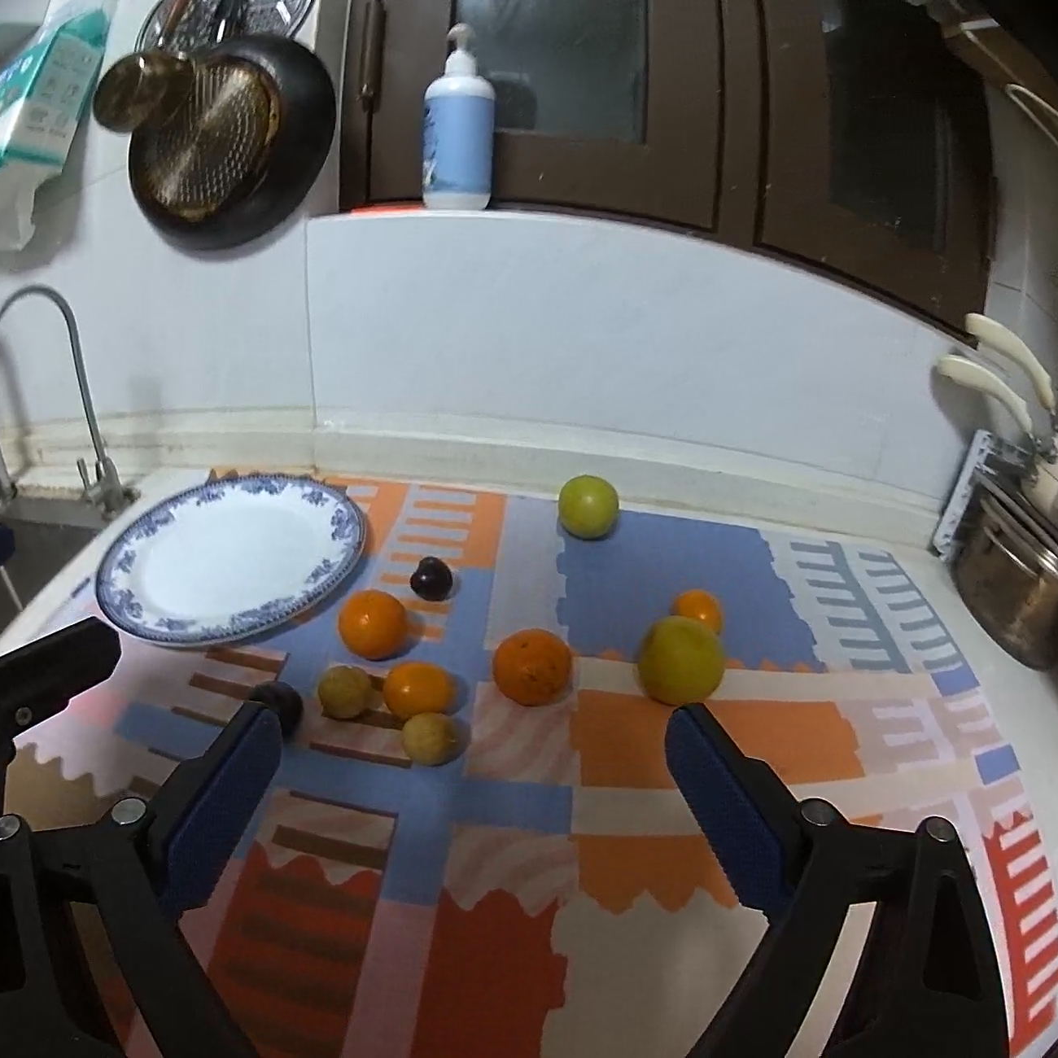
[request] How much jaw opening does the small orange fruit seen at (531, 662) require?
[reply] 4 cm
[request] Is the small orange fruit seen at (531, 662) or the blue-rimmed white plate the nearer one?
[reply] The small orange fruit
[request] What is the direct line distance between the small orange fruit seen at (531, 662) and the blue-rimmed white plate seen at (228, 560)?
[reply] 24 cm
[request] From where this photo was taken, how far away is the yellowish fruit seen at (679, 655)?
[reply] 24 cm
